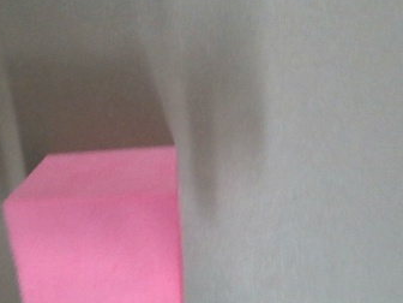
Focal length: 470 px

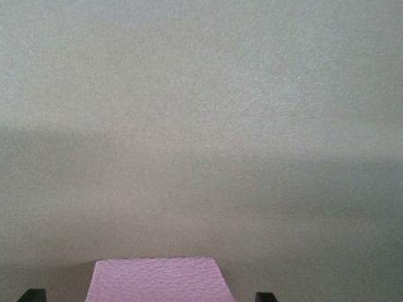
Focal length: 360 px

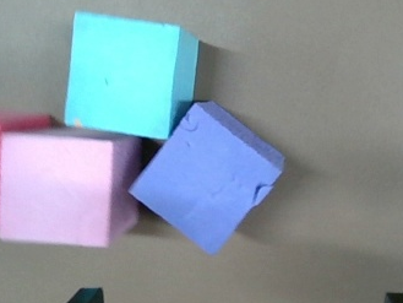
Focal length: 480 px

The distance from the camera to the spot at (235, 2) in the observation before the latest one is 16.9 cm.
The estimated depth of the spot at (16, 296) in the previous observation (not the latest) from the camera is 16.4 cm.
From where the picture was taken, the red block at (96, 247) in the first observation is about 15.2 cm away.
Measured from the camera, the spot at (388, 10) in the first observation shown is 19.8 cm away.
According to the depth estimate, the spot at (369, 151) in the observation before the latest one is 18.8 cm from the camera.
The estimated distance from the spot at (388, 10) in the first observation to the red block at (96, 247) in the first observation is 14.7 cm.
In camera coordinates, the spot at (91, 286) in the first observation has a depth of 15.5 cm.
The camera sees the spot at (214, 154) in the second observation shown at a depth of 17.4 cm.
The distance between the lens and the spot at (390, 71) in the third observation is 29.4 cm.
